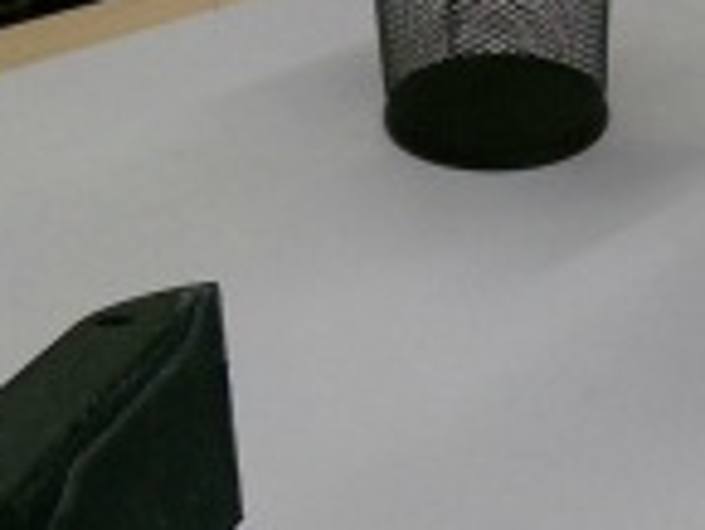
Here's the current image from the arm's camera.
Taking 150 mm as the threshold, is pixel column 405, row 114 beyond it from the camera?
Yes.
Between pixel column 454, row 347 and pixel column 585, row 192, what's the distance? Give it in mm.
92 mm.
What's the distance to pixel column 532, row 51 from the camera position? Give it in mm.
344 mm.
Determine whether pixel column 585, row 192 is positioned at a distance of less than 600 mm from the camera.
Yes.
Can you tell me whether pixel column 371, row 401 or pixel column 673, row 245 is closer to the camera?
Pixel column 371, row 401.
